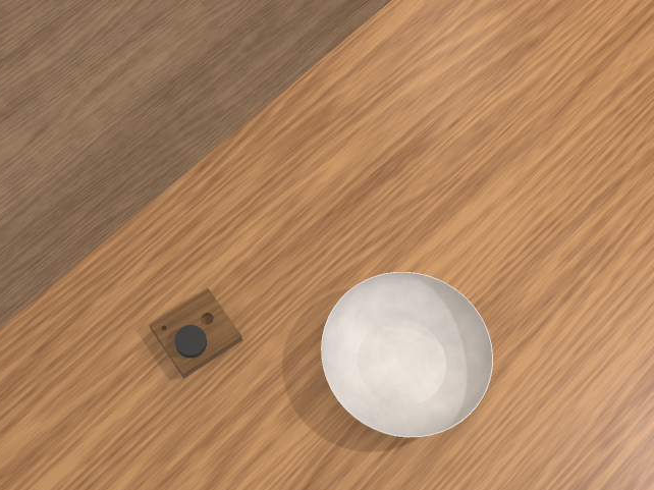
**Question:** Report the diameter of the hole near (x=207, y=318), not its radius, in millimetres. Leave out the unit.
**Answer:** 16

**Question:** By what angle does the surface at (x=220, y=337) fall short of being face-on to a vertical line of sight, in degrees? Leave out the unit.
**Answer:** 0

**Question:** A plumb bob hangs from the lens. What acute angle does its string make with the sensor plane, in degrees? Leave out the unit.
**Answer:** 66

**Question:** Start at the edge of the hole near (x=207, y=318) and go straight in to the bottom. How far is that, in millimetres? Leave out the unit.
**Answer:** 11

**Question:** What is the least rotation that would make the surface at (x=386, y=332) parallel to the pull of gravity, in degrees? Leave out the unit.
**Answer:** 90

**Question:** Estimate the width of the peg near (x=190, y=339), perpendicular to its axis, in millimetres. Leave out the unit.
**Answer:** 39

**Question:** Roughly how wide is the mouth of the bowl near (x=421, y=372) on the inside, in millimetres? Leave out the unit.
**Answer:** 204

